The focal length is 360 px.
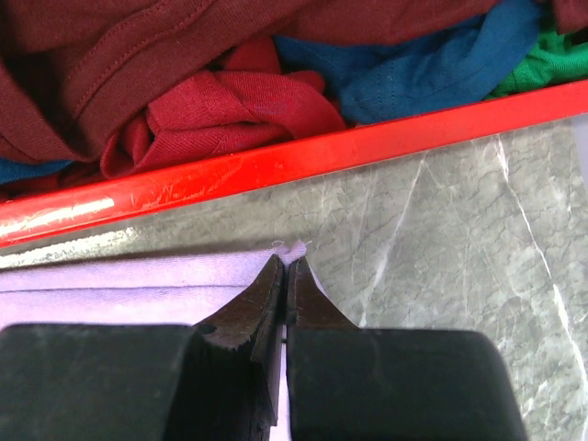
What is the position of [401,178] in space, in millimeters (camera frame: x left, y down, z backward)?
(-61, -24, -220)

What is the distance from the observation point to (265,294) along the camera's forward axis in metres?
0.100

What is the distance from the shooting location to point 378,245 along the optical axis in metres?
0.218

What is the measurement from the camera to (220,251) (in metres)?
0.201

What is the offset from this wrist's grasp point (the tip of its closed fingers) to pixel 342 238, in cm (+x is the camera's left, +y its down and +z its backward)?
(-2.9, -0.7, -6.5)

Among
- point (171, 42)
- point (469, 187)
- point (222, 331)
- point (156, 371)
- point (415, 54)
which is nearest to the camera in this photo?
point (156, 371)

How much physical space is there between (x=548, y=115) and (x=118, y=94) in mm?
170

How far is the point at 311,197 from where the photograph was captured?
0.210 metres

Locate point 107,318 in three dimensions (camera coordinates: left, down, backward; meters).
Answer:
(0.100, 0.052, -0.186)

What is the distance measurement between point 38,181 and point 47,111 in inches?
1.28

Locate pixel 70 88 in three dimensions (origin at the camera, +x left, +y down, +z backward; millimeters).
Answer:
(83, -47, -129)

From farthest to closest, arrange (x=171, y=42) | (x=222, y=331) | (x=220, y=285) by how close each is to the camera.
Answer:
(x=220, y=285)
(x=171, y=42)
(x=222, y=331)

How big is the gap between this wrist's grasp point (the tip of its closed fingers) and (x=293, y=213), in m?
0.062

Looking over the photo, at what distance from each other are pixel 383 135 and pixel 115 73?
0.325ft

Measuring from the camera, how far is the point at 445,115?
139 mm

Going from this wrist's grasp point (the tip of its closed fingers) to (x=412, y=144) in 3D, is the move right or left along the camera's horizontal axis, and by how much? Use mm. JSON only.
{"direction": "right", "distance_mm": 48}

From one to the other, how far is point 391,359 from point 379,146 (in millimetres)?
112

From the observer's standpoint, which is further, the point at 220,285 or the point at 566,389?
the point at 566,389

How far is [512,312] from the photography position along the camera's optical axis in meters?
0.236

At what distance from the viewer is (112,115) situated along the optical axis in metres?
0.132

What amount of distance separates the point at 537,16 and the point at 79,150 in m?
0.198

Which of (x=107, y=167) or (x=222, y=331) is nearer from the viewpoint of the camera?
(x=222, y=331)

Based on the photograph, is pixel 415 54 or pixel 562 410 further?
pixel 562 410

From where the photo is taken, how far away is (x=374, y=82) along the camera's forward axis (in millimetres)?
162

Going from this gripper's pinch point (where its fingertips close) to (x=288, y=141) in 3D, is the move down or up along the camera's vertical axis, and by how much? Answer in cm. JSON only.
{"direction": "up", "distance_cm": 4.9}

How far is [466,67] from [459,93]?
11 millimetres

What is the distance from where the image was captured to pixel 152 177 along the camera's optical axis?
12.0 cm
